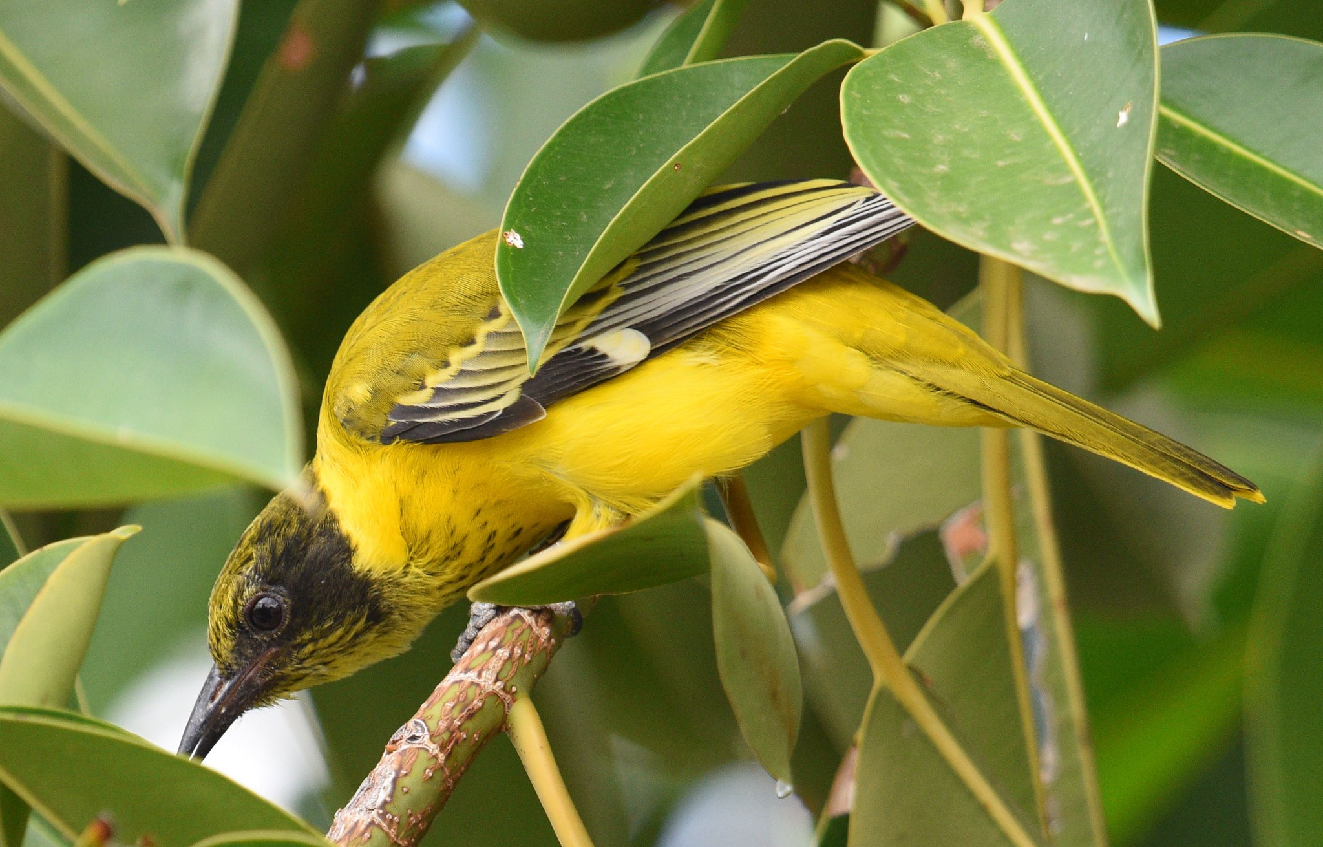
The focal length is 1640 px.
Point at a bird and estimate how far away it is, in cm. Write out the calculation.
Location: (601, 418)
Edge pixels: (212, 593), (934, 307)
Span in pixels = sqrt((934 - 212)^2 + (593 - 307)^2) = 777 px
Physical span: about 14.5 cm
Depth = focal length * physical span / span in pixels = 1640 * 14.5 / 777 = 30.6 cm
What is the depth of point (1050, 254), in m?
0.193
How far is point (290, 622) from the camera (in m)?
0.329
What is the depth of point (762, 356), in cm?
30.1
